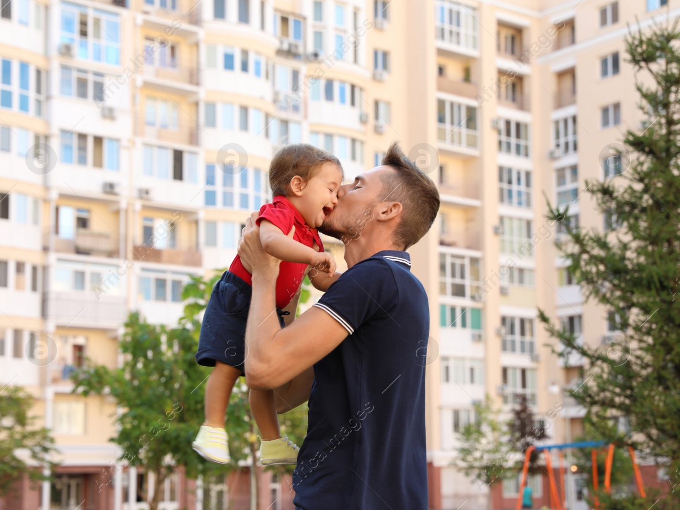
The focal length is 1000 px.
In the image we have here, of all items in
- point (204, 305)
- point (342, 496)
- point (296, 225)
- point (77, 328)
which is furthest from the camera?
point (77, 328)

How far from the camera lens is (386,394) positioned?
137 inches

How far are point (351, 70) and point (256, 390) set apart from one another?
42.9 metres

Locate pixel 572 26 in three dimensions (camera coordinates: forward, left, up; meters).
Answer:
(52.87, -12.27, 12.04)

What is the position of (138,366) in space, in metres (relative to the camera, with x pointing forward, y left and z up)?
(27.17, 5.49, -3.05)

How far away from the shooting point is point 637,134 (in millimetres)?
16559

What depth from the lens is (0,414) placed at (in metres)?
31.3

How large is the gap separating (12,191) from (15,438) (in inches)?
379

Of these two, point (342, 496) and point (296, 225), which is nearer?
point (342, 496)

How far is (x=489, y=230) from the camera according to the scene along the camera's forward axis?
4978cm

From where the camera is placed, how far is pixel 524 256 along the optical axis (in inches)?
1980

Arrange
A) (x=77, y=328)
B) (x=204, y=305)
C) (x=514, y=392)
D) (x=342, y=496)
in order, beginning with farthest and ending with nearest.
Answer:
(x=514, y=392)
(x=77, y=328)
(x=204, y=305)
(x=342, y=496)

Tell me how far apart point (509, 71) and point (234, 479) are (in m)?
24.8

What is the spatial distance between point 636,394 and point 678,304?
58.5 inches

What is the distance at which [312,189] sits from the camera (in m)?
4.21

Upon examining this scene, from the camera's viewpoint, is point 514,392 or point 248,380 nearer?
point 248,380

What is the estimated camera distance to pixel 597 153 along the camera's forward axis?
49.7 meters

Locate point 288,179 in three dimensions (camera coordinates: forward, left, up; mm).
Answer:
(4287, 219, 324)

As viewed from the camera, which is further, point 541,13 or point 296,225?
point 541,13

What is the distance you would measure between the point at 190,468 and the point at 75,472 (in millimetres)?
18904

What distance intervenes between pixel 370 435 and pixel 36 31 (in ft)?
121

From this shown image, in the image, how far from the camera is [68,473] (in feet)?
123

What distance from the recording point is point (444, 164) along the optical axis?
5066cm
